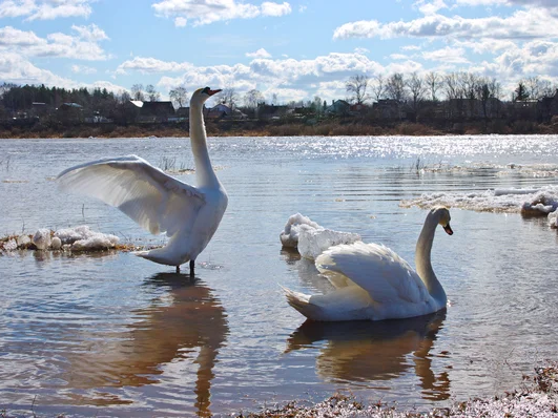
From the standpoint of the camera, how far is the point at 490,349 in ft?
18.8

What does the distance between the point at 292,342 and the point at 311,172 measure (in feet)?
73.5

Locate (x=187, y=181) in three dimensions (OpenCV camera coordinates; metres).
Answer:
(-2.85, -0.87, 23.46)

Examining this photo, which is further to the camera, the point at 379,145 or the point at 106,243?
the point at 379,145

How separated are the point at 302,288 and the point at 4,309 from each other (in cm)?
299

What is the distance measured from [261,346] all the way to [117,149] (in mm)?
49572

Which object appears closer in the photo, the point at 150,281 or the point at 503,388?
the point at 503,388

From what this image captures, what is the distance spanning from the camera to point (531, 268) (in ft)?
28.8

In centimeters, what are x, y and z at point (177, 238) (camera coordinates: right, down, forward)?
(-119, 35, 882)

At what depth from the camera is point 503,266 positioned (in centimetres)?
894

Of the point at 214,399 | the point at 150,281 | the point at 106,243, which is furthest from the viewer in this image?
the point at 106,243

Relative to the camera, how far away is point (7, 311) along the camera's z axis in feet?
23.4

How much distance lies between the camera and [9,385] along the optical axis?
509 centimetres

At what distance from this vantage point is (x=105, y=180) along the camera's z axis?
8.53 meters

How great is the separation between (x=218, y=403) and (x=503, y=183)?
18659 mm

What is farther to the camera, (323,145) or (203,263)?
(323,145)

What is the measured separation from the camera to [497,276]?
329 inches

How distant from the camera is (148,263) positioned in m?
9.90

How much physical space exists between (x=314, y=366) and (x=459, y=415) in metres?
1.36

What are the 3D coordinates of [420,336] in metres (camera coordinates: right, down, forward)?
(1.18, 1.06, 6.27)

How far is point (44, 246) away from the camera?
10.5m

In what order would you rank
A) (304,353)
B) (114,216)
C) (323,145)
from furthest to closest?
(323,145)
(114,216)
(304,353)

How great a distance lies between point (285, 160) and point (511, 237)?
1143 inches
